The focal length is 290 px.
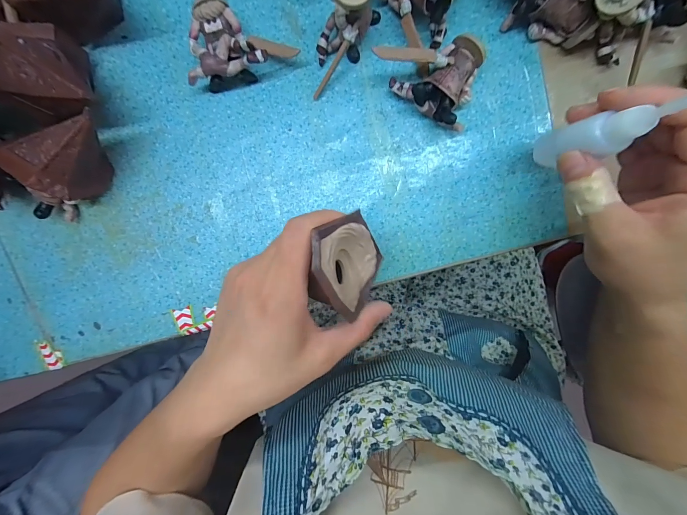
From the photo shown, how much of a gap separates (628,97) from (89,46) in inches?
14.93

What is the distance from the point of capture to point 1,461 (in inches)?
18.36

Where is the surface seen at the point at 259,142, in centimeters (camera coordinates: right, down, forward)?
(-7.0, -9.7, 24.8)

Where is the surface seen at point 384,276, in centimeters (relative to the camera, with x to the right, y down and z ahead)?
(3.6, 1.7, 25.8)

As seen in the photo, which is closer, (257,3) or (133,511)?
(133,511)

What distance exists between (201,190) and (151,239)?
64 mm

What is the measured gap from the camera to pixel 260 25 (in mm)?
237

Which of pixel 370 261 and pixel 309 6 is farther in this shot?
pixel 309 6

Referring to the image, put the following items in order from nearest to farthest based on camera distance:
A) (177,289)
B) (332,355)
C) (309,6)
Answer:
(332,355)
(309,6)
(177,289)

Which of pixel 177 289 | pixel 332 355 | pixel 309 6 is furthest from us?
pixel 177 289

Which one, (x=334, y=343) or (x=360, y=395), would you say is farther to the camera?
(x=360, y=395)

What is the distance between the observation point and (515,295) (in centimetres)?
40.7

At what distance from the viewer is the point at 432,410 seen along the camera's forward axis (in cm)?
19.0

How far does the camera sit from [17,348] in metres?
0.28

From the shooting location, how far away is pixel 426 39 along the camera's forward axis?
0.23 m

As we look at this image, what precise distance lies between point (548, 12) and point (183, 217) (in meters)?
0.32

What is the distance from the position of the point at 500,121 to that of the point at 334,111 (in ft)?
0.44

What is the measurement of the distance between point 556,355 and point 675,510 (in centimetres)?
23.1

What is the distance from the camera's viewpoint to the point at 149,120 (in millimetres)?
250

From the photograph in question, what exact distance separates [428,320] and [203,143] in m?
0.32

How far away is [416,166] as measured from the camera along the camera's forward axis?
24.5cm

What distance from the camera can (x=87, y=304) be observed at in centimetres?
27.4

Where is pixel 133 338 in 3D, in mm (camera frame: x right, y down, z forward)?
(-196, 76, 275)
